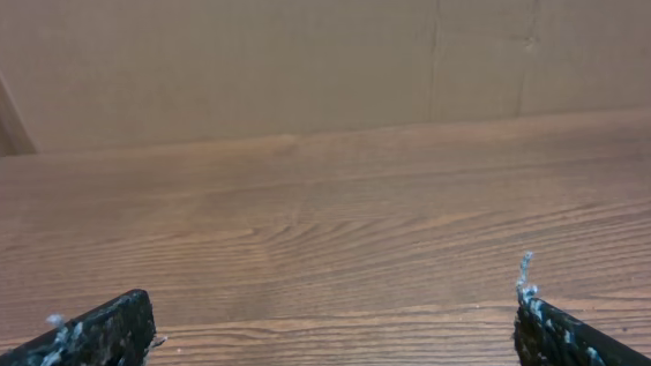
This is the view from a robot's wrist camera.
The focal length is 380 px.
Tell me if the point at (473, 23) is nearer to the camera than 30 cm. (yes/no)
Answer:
No
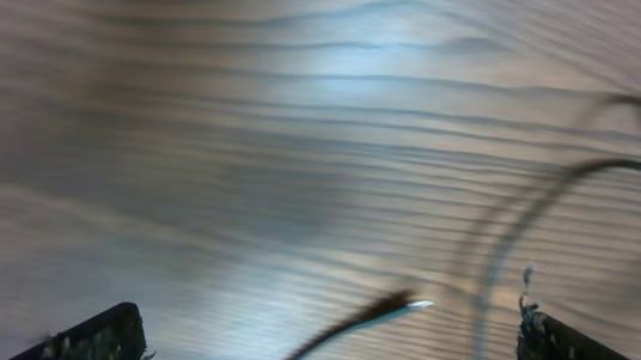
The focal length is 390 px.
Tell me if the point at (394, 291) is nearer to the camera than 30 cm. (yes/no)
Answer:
Yes
